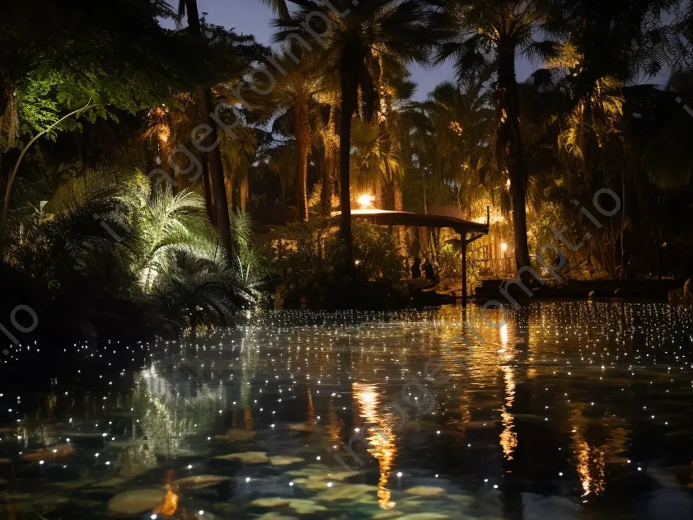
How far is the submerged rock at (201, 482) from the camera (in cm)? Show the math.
Edges: (177, 484), (227, 478)
True size ≈ 32.9 cm
Size in the image = √((227 − 177)² + (484 − 478)²) = 50 px
Focal length ≈ 840 px
Depth = focal length × true size ÷ size in the image = 840 × 32.9 ÷ 50 = 552.7 cm
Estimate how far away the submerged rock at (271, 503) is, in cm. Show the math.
Edges: (251, 503), (291, 501)
True size ≈ 23.6 cm
Size in the image = √((291 − 251)² + (503 − 501)²) = 40 px
Depth = focal length × true size ÷ size in the image = 840 × 23.6 ÷ 40 = 495.6 cm
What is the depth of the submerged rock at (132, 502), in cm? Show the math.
Edges: (107, 505), (162, 498)
True size ≈ 32.6 cm
Size in the image = √((162 − 107)² + (505 − 498)²) = 55 px
Depth = focal length × true size ÷ size in the image = 840 × 32.6 ÷ 55 = 497.9 cm
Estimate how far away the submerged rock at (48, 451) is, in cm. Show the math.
Edges: (22, 458), (73, 448)
True size ≈ 38.9 cm
Size in the image = √((73 − 22)² + (458 − 448)²) = 52 px
Depth = focal length × true size ÷ size in the image = 840 × 38.9 ÷ 52 = 628.4 cm
